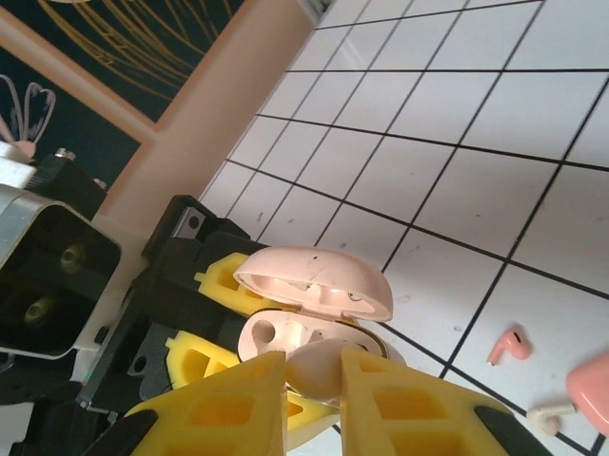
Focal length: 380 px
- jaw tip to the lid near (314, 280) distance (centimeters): 2.2
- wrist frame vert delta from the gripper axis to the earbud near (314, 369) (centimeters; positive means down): -0.5
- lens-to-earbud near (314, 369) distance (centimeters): 8.7
